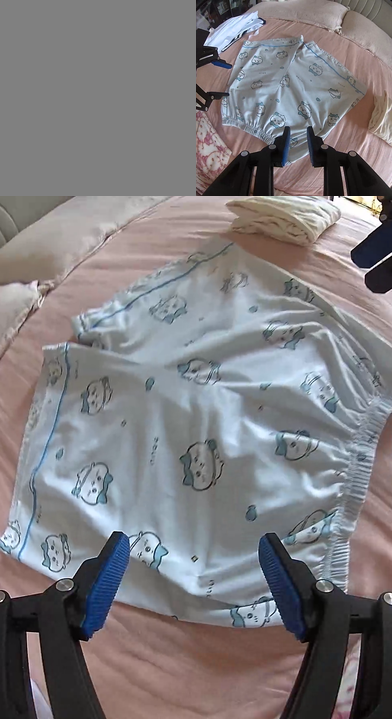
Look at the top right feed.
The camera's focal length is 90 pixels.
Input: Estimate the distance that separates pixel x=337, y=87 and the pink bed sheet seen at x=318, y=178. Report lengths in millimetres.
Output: 267 mm
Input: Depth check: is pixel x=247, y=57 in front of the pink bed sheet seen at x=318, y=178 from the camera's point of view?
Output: nope
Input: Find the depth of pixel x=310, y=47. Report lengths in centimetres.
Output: 28.9 cm
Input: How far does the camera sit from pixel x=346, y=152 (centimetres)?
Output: 19.4 cm
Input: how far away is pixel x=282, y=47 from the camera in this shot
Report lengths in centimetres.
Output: 29.3 cm
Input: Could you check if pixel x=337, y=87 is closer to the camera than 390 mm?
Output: yep
